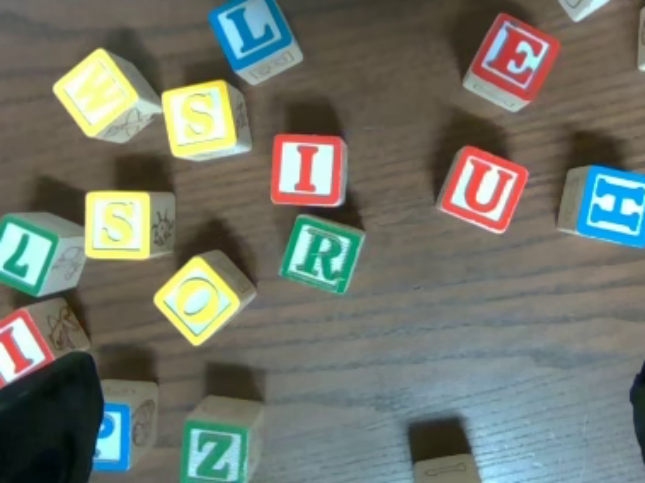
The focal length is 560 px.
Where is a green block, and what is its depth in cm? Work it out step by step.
Location: (325, 242)
Opposite edges: (290, 243), (354, 264)
Span in the image = √((354 − 290)² + (264 − 243)²) = 67 px
Physical span ≈ 3.0 cm
Depth = focal length × physical span / span in the image = 560 × 3.0 / 67 = 25.1 cm
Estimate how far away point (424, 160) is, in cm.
26.9
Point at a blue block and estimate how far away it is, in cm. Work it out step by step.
Location: (620, 196)
Opposite edges: (611, 240), (624, 172)
Span in the image = √((624 − 611)² + (240 − 172)²) = 69 px
Physical span ≈ 3.0 cm
Depth = focal length × physical span / span in the image = 560 × 3.0 / 69 = 24.3 cm
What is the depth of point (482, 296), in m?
0.266
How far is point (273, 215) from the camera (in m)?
0.273
